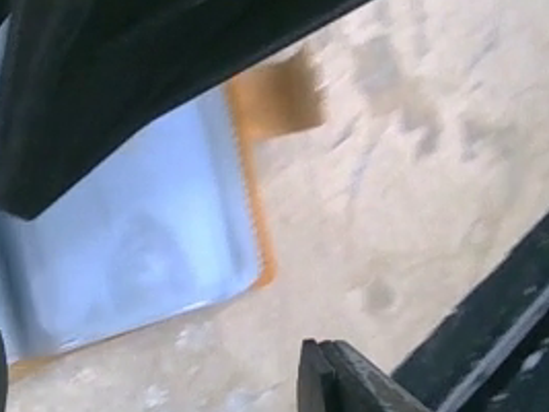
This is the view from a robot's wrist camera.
How far apart are the spot at <449, 279> and the spot at <389, 349> in real space, point to point?
0.040 m
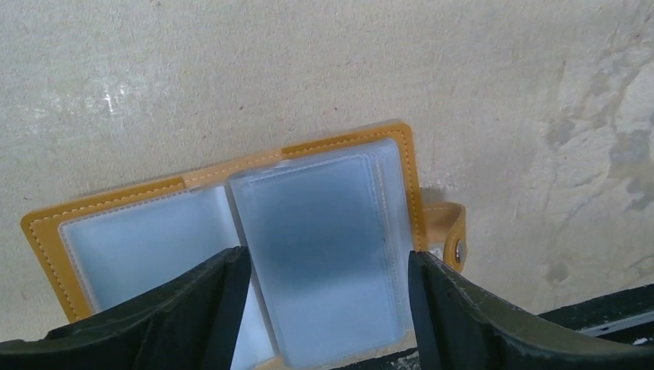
How far apart are the spot at <48, 275> and the spot at <431, 337> in real space, point to point?
0.145 m
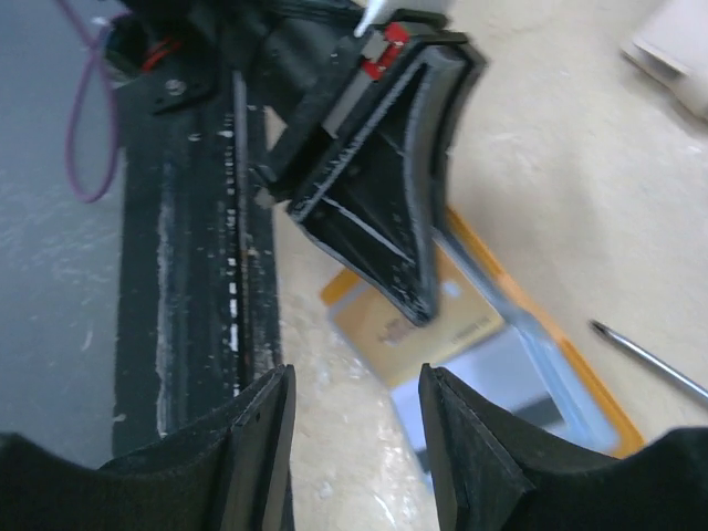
How far apart are the spot at <555, 176> and the spot at <506, 170> in real space, point to point?
0.030 m
